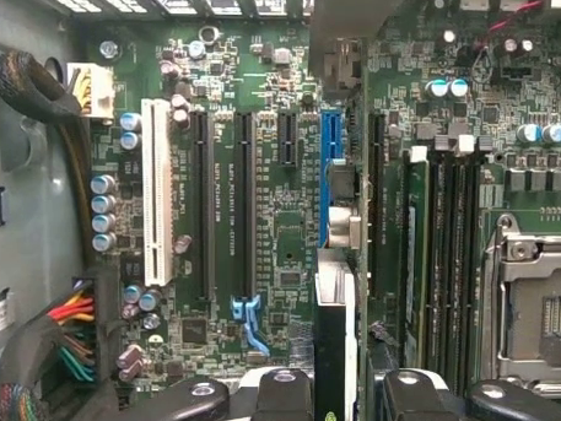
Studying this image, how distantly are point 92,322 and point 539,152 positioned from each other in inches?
8.85

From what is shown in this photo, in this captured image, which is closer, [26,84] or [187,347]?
[26,84]

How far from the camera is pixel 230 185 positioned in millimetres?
236

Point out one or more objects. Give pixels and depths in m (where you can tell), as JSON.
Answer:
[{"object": "green motherboard", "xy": [278, 233], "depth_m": 0.238}, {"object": "blue connector strip", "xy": [332, 140], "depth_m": 0.226}, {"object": "gpu", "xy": [332, 381]}]

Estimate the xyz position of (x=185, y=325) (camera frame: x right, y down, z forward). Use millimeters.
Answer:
(-46, 57, 245)

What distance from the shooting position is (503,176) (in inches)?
9.02

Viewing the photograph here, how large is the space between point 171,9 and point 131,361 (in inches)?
6.55

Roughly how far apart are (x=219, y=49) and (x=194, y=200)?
0.073 meters

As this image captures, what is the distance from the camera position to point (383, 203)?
232mm

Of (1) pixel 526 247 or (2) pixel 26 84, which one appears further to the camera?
(1) pixel 526 247

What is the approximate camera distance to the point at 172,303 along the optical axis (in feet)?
0.802

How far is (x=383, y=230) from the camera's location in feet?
0.765

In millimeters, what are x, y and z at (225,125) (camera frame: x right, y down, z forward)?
(-26, -41, 233)

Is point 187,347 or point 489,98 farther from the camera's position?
point 187,347

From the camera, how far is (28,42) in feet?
0.646

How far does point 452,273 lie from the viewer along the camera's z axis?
233 mm

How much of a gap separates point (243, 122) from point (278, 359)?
118 millimetres

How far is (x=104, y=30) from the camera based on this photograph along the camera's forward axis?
229mm
